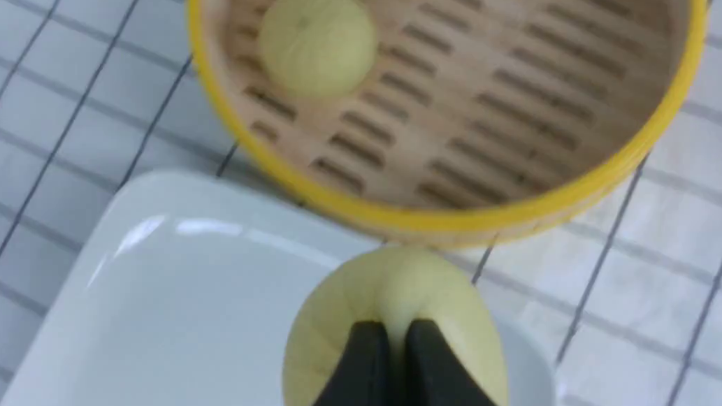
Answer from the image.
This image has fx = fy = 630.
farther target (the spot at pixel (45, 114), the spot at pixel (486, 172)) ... the spot at pixel (45, 114)
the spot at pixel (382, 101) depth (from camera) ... 12 inches
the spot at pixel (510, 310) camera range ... 12 inches
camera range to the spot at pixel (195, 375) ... 12 inches
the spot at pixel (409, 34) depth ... 12 inches
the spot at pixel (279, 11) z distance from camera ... 12 inches
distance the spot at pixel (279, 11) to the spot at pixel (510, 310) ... 7 inches
